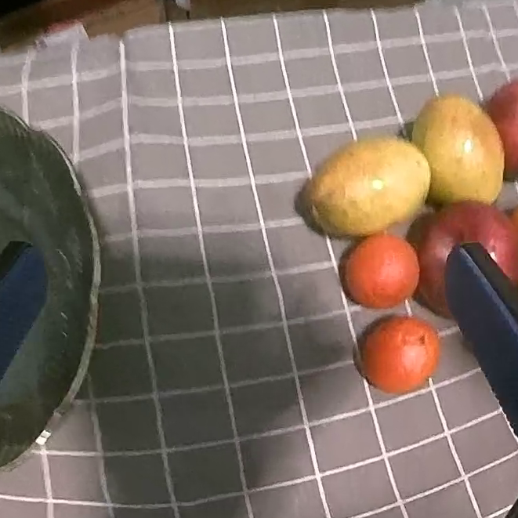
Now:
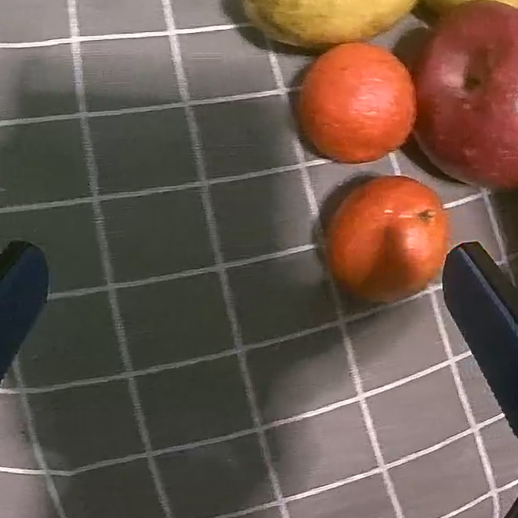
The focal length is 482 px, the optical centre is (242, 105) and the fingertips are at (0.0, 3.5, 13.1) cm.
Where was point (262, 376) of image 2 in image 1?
[321, 442]
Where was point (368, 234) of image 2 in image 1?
[388, 350]
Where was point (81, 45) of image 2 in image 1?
[204, 234]
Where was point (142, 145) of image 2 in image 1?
[245, 298]
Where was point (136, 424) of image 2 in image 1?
[239, 472]
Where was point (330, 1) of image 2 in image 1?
[366, 213]
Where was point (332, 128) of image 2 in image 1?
[366, 287]
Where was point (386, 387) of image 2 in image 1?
[402, 450]
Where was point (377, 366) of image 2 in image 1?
[395, 436]
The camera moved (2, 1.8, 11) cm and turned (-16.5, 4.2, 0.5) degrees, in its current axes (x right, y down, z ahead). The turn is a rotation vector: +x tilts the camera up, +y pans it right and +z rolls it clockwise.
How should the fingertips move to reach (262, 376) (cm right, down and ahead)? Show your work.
Match in image 1: (321, 442)
Lens distortion: too large to triangulate
Estimated depth ≈ 15.7 cm
Right of the camera ≈ 0.7 cm
Down from the camera ≈ 9.9 cm
From the fingertips = (right, down, depth) − fingertips = (0.7, 9.9, 15.7) − (0.0, 3.5, 13.1) = (0.7, 6.4, 2.6) cm
If I closed now, would that point be between the fingertips? no
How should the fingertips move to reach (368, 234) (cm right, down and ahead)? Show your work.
Match in image 1: (388, 350)
Lens distortion: too large to triangulate
Estimated depth ≈ 15.0 cm
Right of the camera ≈ 4.1 cm
Down from the camera ≈ 4.2 cm
From the fingertips = (right, down, depth) − fingertips = (4.1, 4.2, 15.0) − (0.0, 3.5, 13.1) = (4.1, 0.7, 1.9) cm
If I closed now, would that point be between the fingertips? no
